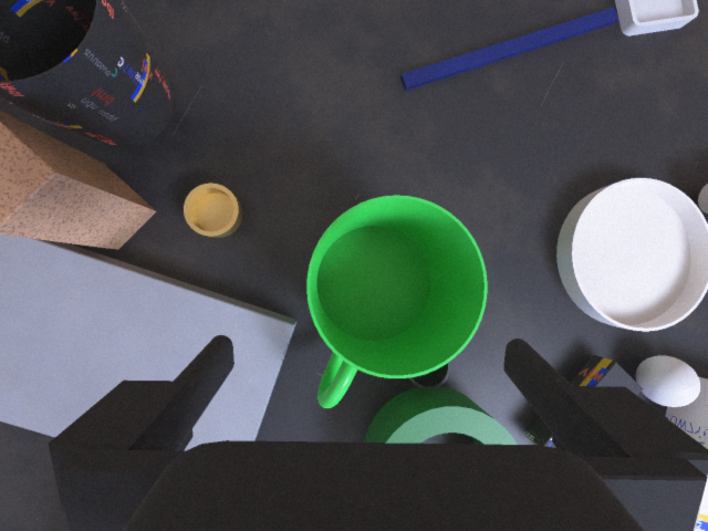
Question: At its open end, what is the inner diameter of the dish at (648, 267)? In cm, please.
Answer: 12.1

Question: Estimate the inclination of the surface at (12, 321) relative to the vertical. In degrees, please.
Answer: 90

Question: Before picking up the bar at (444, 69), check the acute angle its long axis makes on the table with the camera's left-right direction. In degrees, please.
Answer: 20

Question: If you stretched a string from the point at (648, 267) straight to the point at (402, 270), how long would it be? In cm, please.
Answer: 21.9

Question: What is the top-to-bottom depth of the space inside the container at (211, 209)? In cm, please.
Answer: 1.4

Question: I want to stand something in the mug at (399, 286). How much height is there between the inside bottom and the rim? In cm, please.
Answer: 9.3

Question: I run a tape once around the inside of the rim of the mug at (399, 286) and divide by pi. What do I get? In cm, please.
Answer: 9.6

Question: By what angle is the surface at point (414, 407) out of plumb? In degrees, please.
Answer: 0

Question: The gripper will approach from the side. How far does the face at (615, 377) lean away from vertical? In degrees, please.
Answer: 90

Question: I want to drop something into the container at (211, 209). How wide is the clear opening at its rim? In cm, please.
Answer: 3.3

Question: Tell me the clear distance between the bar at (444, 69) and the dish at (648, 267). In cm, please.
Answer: 13.3

